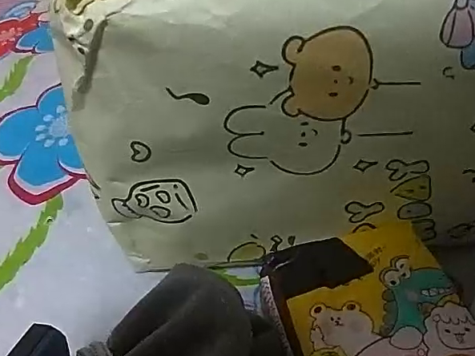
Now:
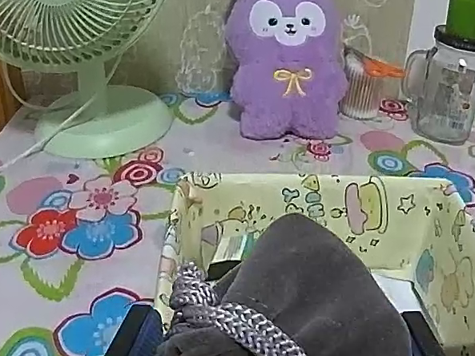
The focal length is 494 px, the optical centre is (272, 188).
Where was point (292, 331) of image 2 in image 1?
moved
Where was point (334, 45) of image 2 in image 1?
out of view
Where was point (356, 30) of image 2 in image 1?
out of view
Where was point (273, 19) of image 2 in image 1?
out of view
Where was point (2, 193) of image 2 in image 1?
out of view
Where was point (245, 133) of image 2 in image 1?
out of view
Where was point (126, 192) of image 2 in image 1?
out of view
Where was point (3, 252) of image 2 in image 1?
out of view
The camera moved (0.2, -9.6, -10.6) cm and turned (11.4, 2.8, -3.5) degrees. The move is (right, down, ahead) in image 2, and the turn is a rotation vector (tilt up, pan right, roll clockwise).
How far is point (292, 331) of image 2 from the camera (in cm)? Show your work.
Same point in image 1: it moved, so can't triangulate
Estimated depth ≈ 9.3 cm
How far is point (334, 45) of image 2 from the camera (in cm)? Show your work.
Same point in image 1: out of view, so can't triangulate
Estimated depth ≈ 57.7 cm
